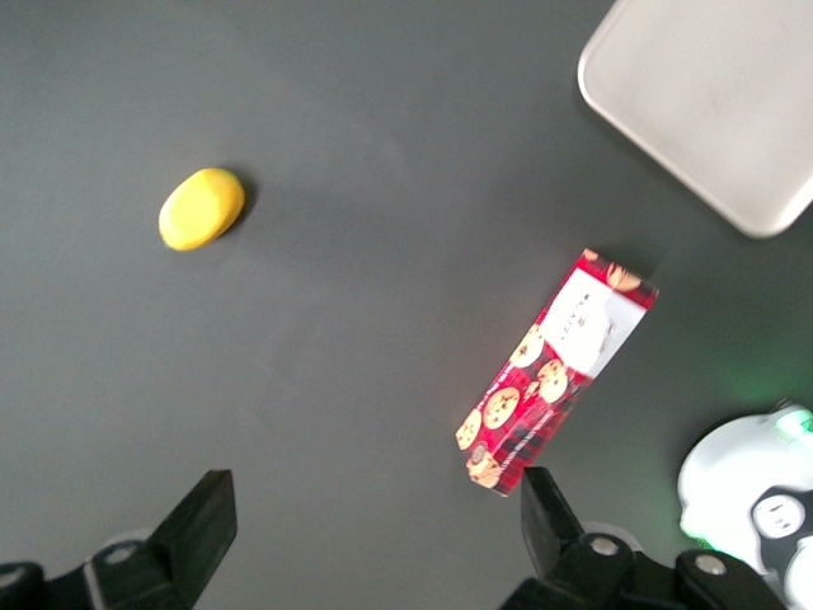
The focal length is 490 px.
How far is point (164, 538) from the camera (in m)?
0.113
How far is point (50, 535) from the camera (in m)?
0.555
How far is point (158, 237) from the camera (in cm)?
46.2
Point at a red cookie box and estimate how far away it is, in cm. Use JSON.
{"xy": [602, 299], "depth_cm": 41.6}
